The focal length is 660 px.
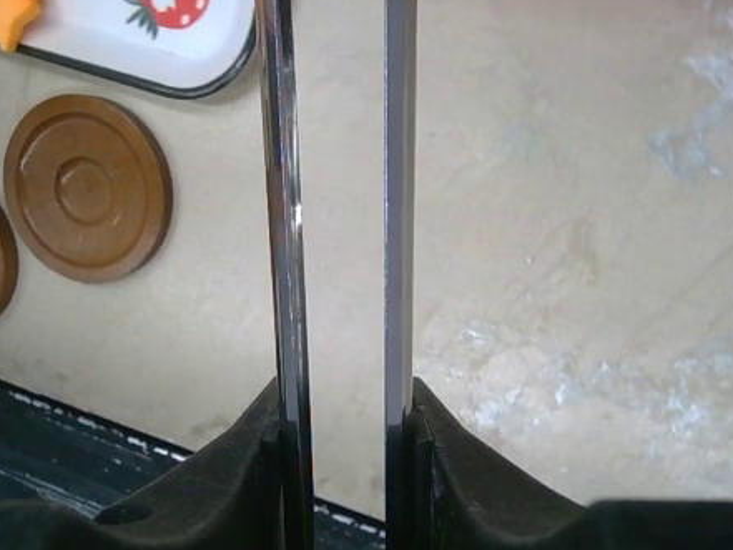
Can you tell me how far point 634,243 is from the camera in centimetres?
32.8

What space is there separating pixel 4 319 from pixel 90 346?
0.221 feet

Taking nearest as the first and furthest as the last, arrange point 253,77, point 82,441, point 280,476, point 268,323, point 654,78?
point 280,476, point 654,78, point 253,77, point 268,323, point 82,441

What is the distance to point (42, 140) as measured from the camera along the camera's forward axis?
386 millimetres

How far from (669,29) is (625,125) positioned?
0.045 metres

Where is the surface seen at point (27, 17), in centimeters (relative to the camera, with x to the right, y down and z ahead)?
(-18.5, -14.0, 35.9)

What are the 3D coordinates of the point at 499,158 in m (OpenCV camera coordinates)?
(0.067, -0.058, 0.336)

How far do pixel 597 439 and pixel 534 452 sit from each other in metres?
0.034

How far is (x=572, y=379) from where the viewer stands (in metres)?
0.347

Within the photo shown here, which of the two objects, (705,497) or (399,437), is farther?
(705,497)

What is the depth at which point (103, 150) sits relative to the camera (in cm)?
37.8

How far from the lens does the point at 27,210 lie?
39.6 centimetres

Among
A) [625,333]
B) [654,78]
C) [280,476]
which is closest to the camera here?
[280,476]

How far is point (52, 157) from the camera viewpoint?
387 millimetres

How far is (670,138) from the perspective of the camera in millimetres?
316

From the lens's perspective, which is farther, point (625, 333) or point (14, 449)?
point (14, 449)

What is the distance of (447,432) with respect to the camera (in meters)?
0.106

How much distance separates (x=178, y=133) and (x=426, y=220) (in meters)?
0.150

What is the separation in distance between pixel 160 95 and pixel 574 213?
0.741 feet

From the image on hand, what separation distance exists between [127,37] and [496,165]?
21.5 centimetres

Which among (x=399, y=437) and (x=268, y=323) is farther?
(x=268, y=323)

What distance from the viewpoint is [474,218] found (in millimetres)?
344

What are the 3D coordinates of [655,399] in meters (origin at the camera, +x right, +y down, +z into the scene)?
(0.151, 0.065, 0.339)
